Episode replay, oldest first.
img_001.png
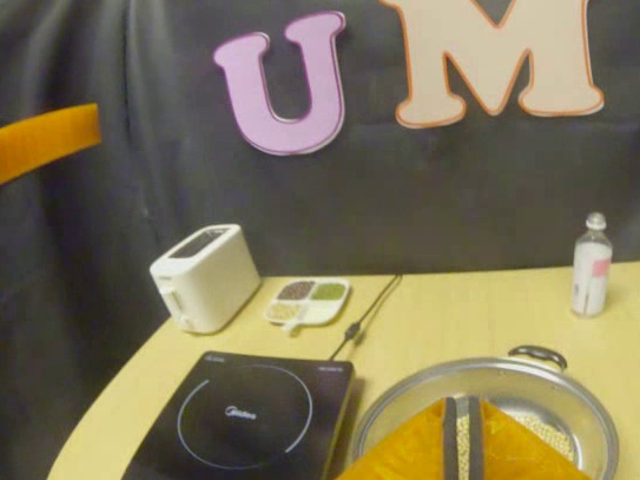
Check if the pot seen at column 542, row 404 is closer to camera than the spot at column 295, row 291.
yes
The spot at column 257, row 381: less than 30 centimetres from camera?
no
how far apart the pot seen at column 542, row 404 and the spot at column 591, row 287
25.3 centimetres
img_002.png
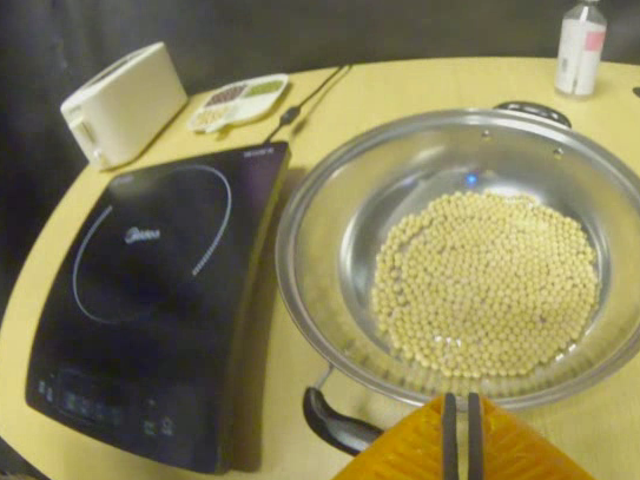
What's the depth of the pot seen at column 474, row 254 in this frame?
29.4 centimetres
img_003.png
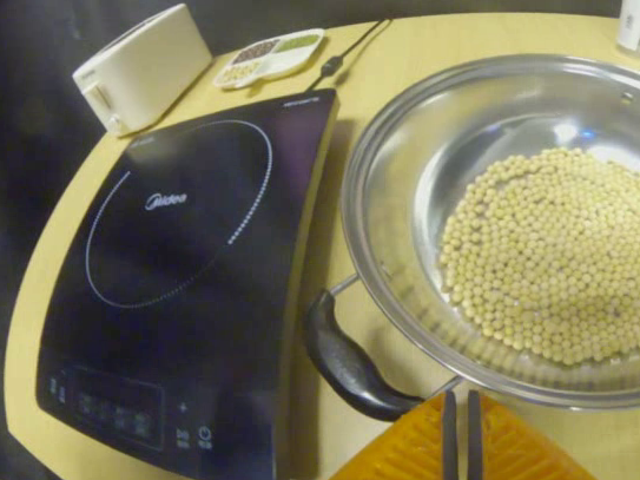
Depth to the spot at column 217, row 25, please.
57.3 centimetres
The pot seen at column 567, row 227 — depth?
22.1 centimetres
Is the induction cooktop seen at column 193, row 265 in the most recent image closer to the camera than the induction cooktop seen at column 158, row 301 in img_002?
yes
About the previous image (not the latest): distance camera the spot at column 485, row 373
22.6 centimetres
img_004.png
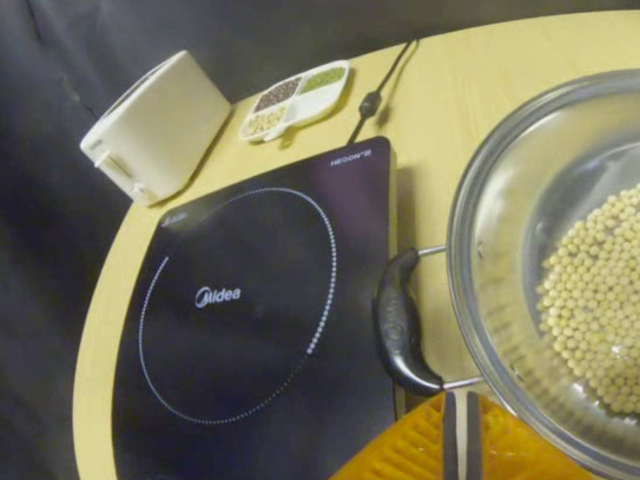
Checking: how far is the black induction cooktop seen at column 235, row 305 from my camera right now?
25.8 centimetres
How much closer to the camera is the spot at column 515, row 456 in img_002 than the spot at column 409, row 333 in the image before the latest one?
6.9 centimetres
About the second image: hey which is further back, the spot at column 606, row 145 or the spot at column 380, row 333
the spot at column 606, row 145
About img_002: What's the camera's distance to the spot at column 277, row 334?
30.5 centimetres
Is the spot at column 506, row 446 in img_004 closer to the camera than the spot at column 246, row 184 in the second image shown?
yes
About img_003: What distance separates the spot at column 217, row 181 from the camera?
29.9 centimetres
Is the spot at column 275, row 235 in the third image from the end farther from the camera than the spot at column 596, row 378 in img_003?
yes
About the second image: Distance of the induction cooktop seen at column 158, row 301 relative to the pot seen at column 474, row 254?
27.0 centimetres
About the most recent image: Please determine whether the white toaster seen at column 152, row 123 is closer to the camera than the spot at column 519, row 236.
no
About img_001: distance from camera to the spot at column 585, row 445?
28.3 centimetres
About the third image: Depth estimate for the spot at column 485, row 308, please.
21.3 centimetres
